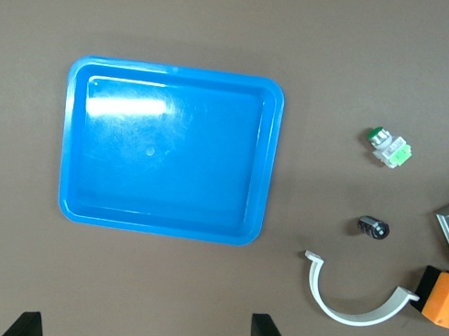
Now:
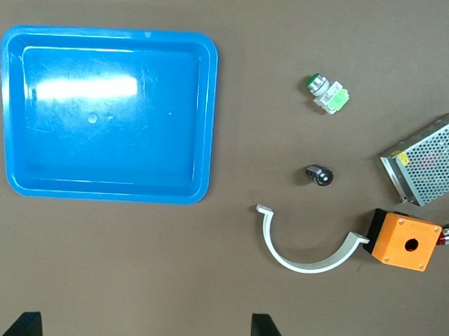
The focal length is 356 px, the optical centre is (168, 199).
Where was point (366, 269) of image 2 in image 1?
[412, 327]
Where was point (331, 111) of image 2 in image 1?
[391, 165]
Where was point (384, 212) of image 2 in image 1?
[437, 271]
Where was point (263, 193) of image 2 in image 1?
[313, 240]
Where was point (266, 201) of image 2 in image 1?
[315, 249]
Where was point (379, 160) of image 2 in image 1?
[435, 217]
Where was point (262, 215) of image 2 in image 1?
[310, 262]
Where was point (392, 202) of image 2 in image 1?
[445, 261]
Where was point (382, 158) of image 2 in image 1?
[438, 216]
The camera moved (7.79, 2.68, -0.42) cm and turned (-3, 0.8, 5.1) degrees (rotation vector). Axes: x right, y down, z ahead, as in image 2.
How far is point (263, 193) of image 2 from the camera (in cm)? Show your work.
In image 1: (313, 240)
Lens distortion: small
With the camera's turn undone = (313, 240) rotated by (3, -0.8, -5.1) degrees = (309, 208)
Parallax in x = 309 - 263 = 46 px
Pixels from centre = 309 - 168 = 141 px
Depth = (focal length * move right - pixels from centre * move ahead) / parallax = (356 * 7.79 - 141 * (-0.42)) / 46 = (2773.24 - (-59.22)) / 46 = 2832.46 / 46 = 61.6 cm
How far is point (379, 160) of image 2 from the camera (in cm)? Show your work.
In image 1: (435, 217)
Lens distortion: small
With the camera's turn undone = (435, 217) rotated by (3, -0.8, -5.1) degrees = (427, 175)
Parallax in x = 427 - 379 = 48 px
Pixels from centre = 427 - 168 = 259 px
Depth = (focal length * move right - pixels from centre * move ahead) / parallax = (356 * 7.79 - 259 * (-0.42)) / 48 = (2773.24 - (-108.78)) / 48 = 2882.02 / 48 = 60.0 cm
